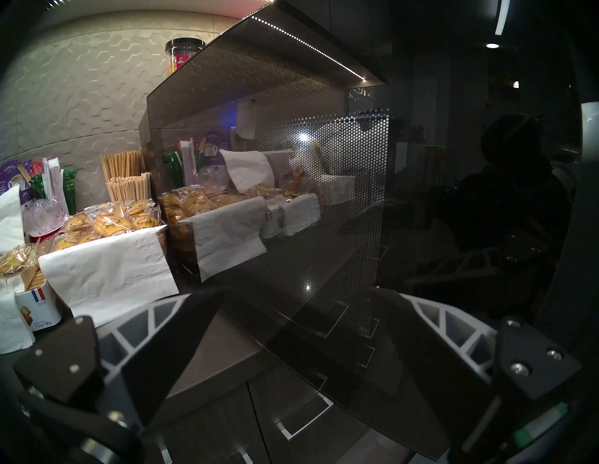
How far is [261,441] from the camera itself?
1.078 ft

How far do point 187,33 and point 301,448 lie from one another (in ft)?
3.711

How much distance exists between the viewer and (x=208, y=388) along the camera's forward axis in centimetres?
22.4

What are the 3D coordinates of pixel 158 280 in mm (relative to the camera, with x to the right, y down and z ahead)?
(-213, 76, 331)

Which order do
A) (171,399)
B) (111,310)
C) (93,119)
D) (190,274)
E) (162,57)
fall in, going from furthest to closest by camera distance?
(162,57), (93,119), (190,274), (111,310), (171,399)

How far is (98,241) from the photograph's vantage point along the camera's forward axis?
27.2 centimetres

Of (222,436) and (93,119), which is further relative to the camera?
(93,119)

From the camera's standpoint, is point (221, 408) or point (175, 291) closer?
point (221, 408)

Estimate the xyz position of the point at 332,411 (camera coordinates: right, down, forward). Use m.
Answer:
(0.075, 0.383, 0.435)

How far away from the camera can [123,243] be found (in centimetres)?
29.2

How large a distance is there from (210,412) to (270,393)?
91 millimetres

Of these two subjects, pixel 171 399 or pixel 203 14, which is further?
pixel 203 14

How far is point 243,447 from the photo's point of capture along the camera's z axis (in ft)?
1.007

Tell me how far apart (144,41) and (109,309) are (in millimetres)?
703

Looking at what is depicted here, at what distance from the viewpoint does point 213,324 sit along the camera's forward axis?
297 millimetres

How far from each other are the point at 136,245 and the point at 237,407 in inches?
10.34

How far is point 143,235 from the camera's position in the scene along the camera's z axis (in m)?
0.307

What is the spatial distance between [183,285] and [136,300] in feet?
0.263

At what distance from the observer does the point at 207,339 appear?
27.0 centimetres

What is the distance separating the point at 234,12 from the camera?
0.593 meters

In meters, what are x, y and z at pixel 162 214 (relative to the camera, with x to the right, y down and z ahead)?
(-0.264, -0.032, 0.424)

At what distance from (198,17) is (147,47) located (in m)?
0.188

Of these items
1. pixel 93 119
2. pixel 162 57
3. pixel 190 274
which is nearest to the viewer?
pixel 190 274
